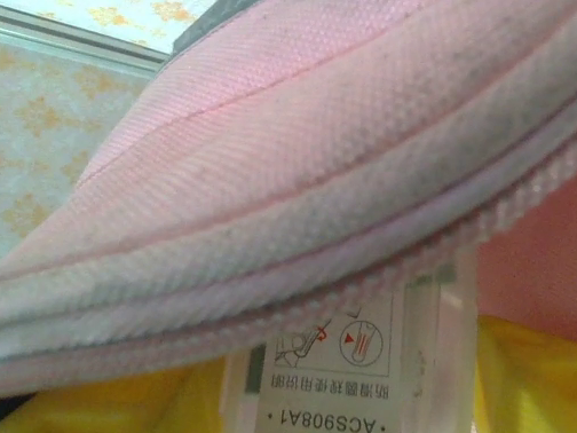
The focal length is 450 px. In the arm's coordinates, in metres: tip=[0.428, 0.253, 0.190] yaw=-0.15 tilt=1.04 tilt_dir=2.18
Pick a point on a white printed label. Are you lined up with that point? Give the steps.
White printed label: at (347, 367)
Going straight down, the gripper lands at: (353, 336)
Offset right in the image: about 0.007 m
Offset up in the image: about -0.004 m
Image right, in the arm's axes = (cos(yaw), sin(yaw)) = (cos(-0.15), sin(-0.15)) = (0.989, -0.149)
Image up, in the arm's axes = (-sin(yaw), cos(yaw)) = (0.149, 0.989)
Move = offset right * image right + offset up * image up = 0.007 * (0.989, -0.149) + (-0.004) * (0.149, 0.989) = (0.006, -0.005) m
Target = tip + move = (0.428, 0.253) + (0.006, -0.005) = (0.434, 0.248) m
Length of the move = sqrt(0.006^2 + (-0.005)^2) = 0.008 m
Lined up (within 0.02 m)? 0.008 < 0.02, so yes
